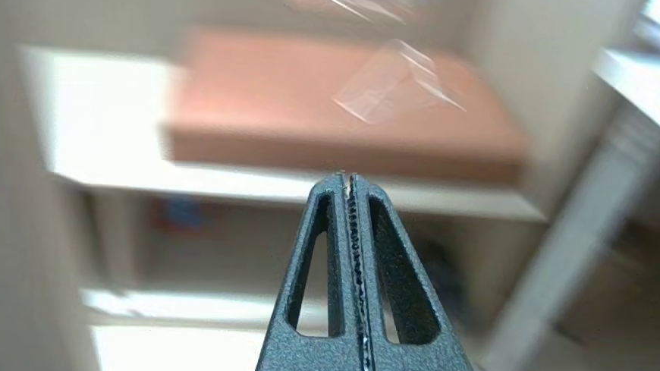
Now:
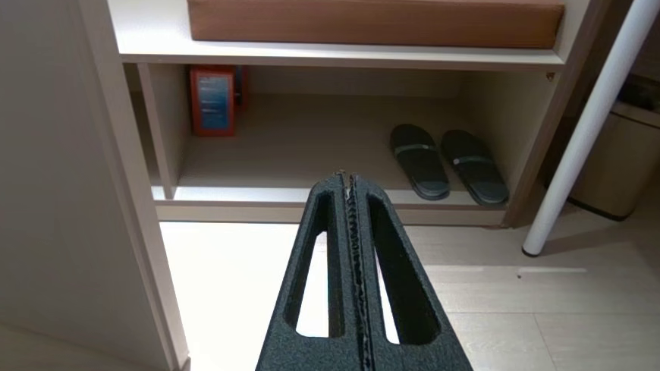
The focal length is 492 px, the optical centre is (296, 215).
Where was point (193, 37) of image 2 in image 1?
[172, 157]
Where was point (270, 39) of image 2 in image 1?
[248, 162]
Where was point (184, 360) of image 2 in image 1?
out of view
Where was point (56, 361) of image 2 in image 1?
out of view
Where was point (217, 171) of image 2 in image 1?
[181, 267]
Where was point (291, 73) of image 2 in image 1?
hidden
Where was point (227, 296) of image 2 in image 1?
out of view
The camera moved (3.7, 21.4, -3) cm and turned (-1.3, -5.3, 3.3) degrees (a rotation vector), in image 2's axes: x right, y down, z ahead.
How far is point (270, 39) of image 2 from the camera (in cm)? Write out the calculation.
Same point in image 1: (248, 162)
Lens distortion: small
Corrected for the turn = (248, 162) rotated by (1.3, 5.3, -3.3) degrees = (290, 153)
Disparity in y = 153 - 39 = 114 px
Pixels from centre = 153 - 215 = -62 px
Depth = (focal length * move down - pixels from centre * move ahead) / disparity = (492 * 21.4 - (-62) * (-3)) / 114 = (10528.8 - 186) / 114 = 10342.8 / 114 = 90.7 cm
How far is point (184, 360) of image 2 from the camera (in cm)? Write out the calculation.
Same point in image 1: out of view, so can't triangulate
Depth: about 87.5 cm
